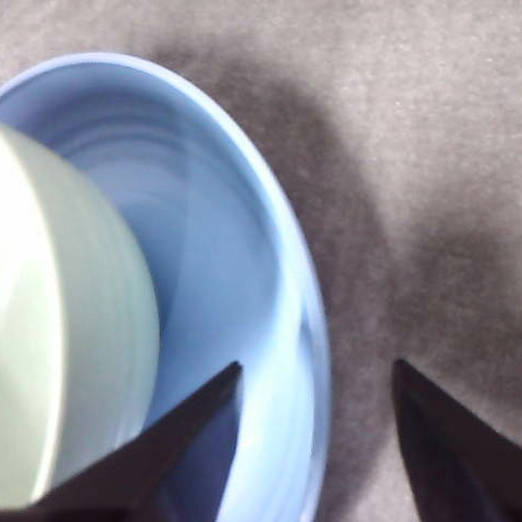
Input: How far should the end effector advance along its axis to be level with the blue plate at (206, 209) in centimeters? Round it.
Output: The blue plate at (206, 209): 5 cm.
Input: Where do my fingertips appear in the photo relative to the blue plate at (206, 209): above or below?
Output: In the photo, the fingertips are below the blue plate at (206, 209).
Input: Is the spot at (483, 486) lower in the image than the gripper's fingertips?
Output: Yes.
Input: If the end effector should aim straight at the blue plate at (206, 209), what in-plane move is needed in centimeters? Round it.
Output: Move 4 cm to the left and 3 cm up to align with the blue plate at (206, 209).
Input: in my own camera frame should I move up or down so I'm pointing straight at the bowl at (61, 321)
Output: Up from the camera's view.
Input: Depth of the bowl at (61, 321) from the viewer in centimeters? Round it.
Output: Around 10 cm.
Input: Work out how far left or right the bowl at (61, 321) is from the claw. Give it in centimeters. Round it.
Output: For the bowl at (61, 321): 5 cm to the left.
